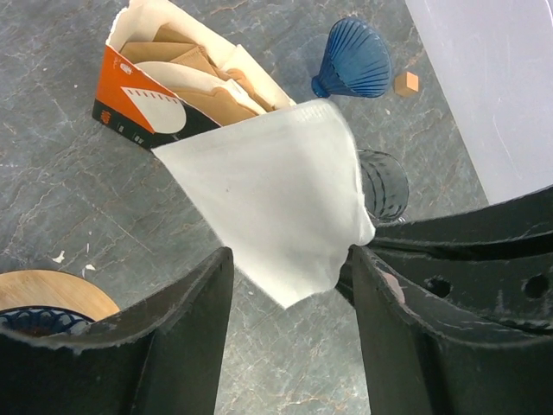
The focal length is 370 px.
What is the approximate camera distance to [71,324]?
199mm

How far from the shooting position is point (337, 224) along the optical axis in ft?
0.491

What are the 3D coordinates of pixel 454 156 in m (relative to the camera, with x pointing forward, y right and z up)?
(0.612, 0.299, 0.085)

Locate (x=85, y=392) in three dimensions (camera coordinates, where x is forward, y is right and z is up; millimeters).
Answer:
(51, -26, -25)

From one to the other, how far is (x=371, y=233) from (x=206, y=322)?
78mm

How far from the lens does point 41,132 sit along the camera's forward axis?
33.1 centimetres

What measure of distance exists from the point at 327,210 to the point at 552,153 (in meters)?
0.601

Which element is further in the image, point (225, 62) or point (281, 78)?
point (281, 78)

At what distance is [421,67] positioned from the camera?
59.7 centimetres

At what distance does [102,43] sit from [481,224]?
0.373 m

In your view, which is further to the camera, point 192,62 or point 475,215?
point 192,62

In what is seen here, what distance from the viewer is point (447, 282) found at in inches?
5.02

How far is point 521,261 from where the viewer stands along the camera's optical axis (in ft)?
0.357

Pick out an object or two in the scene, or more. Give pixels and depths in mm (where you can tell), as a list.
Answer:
- dark glass (381,186)
- open orange filter box (140,95): 281 mm
- white paper coffee filter (278,198): 152 mm

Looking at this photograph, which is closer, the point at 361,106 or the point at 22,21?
the point at 22,21

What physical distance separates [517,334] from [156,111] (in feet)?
0.923

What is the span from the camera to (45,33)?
0.342 meters

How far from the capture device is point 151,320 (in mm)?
80
